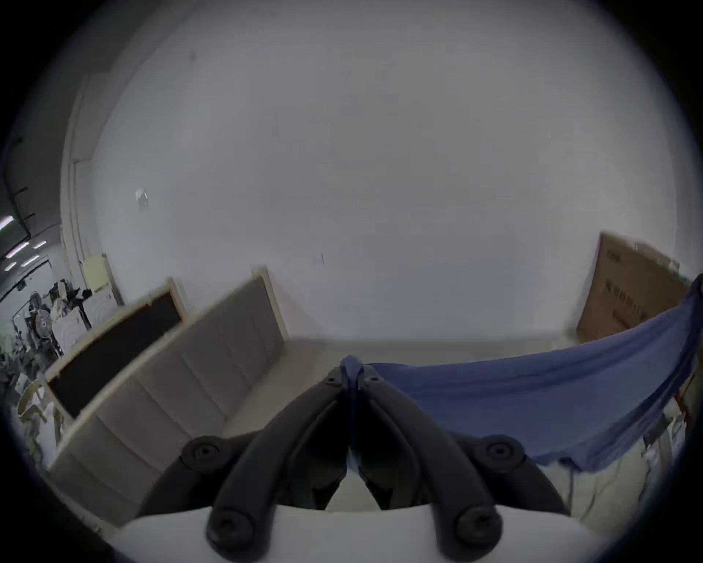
Depth of the spot at pixel x=263, y=146 from the viewer? Measure in mm. Leave out the unit.
Answer: 661
Estimate depth: the spot at pixel x=315, y=306. Measure in mm. Leave out the unit.
Answer: 902
Find which of the spot at pixel x=250, y=417 and the spot at pixel x=509, y=319 lies farther from the camera.
Answer: spot at pixel x=509, y=319
Could you check if the spot at pixel x=376, y=328 is closer to the camera than 620 millimetres? Yes or no?
Answer: no
How far is the spot at pixel x=226, y=410 from where the picture was taken? Measure in mm. Leave out the unit.
Answer: 550
Tell me the distance from the viewpoint to the spot at pixel x=343, y=114. Measure in mm. Leave out the unit.
Answer: 557
